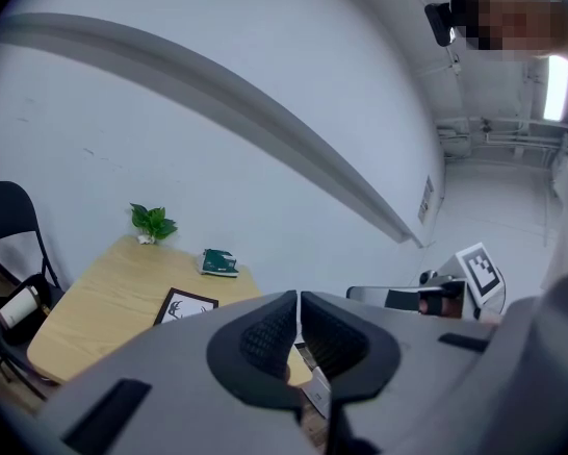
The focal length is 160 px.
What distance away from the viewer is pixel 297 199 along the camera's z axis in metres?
0.892

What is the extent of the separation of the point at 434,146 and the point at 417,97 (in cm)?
77.7

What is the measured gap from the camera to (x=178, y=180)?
61.7 cm

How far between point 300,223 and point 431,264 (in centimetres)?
231.5

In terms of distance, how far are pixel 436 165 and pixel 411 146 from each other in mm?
1065

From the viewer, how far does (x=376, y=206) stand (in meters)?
1.256

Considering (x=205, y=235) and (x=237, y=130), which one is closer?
(x=237, y=130)

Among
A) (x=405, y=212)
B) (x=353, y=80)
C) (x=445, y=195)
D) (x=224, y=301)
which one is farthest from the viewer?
(x=445, y=195)

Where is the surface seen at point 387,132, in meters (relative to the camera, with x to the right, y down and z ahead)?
(0.750, -0.690, 0.885)

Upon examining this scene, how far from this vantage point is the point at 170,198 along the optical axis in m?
0.622

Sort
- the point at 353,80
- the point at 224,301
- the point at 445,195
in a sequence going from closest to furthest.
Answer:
the point at 224,301, the point at 353,80, the point at 445,195

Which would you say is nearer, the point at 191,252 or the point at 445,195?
the point at 191,252

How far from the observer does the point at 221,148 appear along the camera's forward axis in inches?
25.58

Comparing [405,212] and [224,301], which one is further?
[405,212]

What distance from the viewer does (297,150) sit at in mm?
805

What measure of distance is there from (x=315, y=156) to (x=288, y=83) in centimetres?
43.1

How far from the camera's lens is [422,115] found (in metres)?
1.120

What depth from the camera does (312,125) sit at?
629 millimetres

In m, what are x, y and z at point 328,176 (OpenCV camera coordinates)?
(0.280, -0.326, 0.942)

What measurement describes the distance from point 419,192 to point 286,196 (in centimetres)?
158.5

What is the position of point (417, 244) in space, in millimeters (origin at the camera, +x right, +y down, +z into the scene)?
(2004, 291, 1902)

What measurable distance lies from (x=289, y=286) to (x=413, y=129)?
182.3 centimetres

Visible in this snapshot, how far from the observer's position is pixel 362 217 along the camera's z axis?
3.956ft
